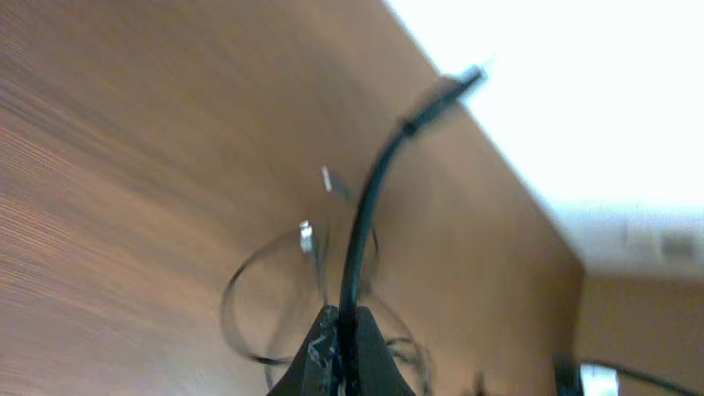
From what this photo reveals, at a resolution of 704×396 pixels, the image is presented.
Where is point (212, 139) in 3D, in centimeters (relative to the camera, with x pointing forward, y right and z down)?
(35.3, -13.9, -5.9)

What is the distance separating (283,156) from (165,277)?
0.171m

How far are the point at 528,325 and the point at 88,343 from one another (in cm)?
78.3

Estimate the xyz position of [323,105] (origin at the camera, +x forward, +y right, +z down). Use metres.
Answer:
(0.442, -0.036, -0.116)

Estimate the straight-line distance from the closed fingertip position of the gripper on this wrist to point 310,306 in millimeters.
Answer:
341

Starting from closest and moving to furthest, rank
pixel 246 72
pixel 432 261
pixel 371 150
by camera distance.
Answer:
pixel 246 72
pixel 371 150
pixel 432 261

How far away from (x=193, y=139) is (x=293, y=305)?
0.680 feet

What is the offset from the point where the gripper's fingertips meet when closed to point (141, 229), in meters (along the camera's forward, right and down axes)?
(0.216, -0.185, -0.007)

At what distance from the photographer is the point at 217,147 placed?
0.356m

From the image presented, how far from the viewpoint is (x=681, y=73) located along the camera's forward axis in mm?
471

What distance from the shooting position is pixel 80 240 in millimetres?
284

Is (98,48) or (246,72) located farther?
(246,72)

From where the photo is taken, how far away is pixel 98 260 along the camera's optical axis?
29.1 cm

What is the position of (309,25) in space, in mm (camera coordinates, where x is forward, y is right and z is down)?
(431, -53, -210)

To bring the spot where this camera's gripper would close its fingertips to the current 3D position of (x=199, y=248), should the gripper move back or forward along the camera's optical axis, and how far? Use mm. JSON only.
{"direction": "forward", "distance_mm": 247}

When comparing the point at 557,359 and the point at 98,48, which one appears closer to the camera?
the point at 98,48

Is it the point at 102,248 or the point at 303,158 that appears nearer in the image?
the point at 102,248

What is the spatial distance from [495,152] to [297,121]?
0.450 m

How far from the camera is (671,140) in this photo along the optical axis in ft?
1.858

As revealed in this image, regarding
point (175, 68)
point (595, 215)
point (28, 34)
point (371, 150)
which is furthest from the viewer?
point (595, 215)

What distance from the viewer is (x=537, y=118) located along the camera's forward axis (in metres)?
0.633

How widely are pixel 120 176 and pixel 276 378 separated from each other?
260 mm

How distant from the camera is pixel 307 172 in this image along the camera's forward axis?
42.4 centimetres

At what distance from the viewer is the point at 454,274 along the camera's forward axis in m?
0.603

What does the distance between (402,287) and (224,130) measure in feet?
1.064

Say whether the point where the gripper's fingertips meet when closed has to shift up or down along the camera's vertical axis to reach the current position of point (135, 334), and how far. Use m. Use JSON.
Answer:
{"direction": "down", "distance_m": 0.084}

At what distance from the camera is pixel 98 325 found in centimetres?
29.0
